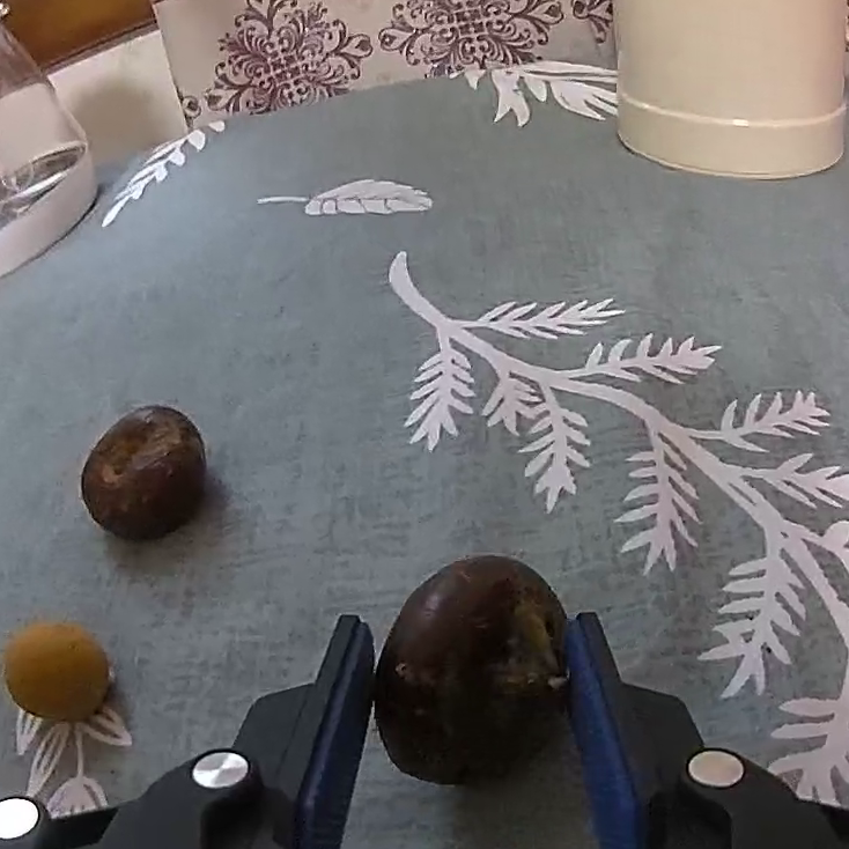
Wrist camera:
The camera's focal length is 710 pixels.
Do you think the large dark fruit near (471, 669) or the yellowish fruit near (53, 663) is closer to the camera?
large dark fruit

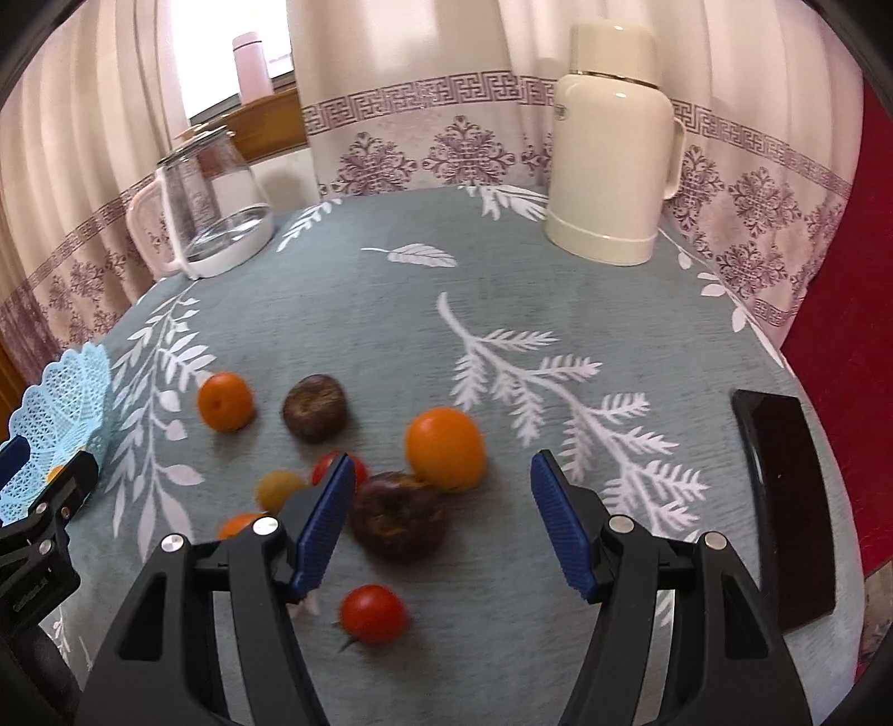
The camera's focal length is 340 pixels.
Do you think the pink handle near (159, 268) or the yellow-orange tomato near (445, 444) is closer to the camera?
yellow-orange tomato

